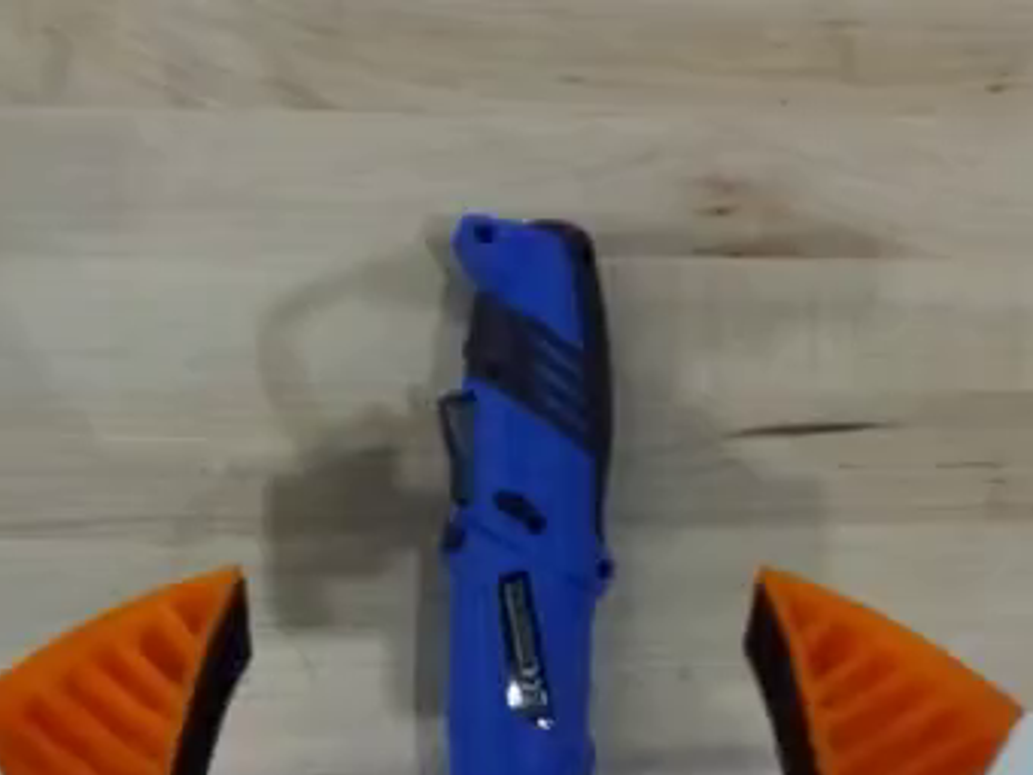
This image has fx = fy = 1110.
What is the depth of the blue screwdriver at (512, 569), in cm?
35.2
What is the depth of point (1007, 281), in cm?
37.8
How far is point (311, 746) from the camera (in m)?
0.378
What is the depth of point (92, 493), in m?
0.360
